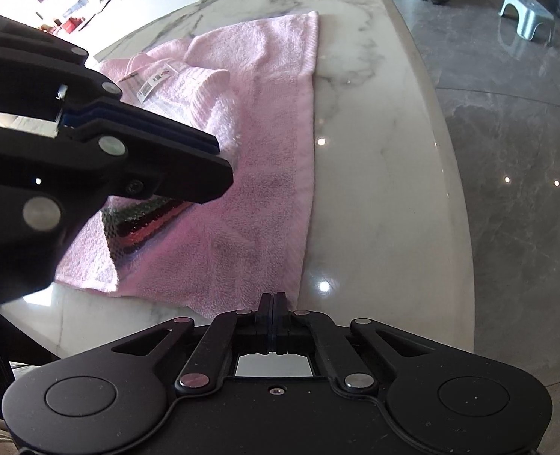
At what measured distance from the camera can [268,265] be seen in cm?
15.6

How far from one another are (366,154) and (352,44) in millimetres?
117

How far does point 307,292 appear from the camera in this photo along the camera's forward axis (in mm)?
155

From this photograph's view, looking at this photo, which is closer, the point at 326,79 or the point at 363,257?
the point at 363,257

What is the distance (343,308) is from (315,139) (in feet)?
0.361

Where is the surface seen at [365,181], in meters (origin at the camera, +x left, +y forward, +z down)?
(-0.052, 0.165, -0.028)

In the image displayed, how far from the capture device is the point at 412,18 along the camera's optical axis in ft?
2.718

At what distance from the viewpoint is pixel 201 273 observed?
0.548ft

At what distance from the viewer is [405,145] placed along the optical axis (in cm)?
16.4

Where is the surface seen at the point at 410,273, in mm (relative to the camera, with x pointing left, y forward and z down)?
(-74, 144, 25)

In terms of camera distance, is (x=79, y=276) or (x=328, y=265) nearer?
(x=328, y=265)

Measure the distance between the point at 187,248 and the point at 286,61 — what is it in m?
0.175

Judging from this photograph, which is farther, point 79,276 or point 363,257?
point 79,276

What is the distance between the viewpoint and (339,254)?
157mm

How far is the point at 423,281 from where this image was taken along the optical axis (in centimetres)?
14.1

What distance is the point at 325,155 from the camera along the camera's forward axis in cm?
17.6

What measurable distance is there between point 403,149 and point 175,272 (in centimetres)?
16.7

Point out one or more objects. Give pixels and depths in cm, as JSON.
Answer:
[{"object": "pink terry towel", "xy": [257, 175], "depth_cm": 18.0}, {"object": "white marble table", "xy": [373, 189], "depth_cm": 16.2}]
